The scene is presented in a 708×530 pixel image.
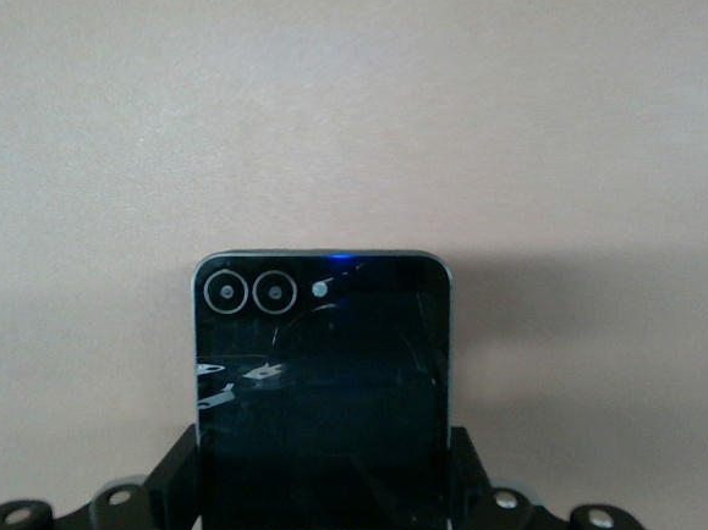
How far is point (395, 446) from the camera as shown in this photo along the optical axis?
13.7 cm

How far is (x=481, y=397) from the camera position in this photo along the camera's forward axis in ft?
0.55

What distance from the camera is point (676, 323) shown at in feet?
0.54

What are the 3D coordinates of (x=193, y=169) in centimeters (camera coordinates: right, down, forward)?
(-5.5, -3.3, 16.5)

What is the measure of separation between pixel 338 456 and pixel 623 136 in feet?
0.46

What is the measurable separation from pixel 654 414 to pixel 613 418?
15 mm

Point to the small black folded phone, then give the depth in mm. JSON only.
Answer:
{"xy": [324, 382], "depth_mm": 136}

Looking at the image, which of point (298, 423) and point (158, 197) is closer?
point (298, 423)

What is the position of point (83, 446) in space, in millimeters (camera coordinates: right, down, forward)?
(-101, 68, 176)

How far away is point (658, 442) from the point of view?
0.549 ft

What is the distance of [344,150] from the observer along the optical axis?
0.16m

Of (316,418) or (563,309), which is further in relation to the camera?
(563,309)

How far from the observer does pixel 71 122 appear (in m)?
0.17

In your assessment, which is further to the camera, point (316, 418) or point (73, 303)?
point (73, 303)

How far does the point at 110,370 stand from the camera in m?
0.17

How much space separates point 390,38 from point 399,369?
0.354 ft

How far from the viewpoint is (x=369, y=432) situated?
137 mm

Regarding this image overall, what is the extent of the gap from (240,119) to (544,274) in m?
0.12
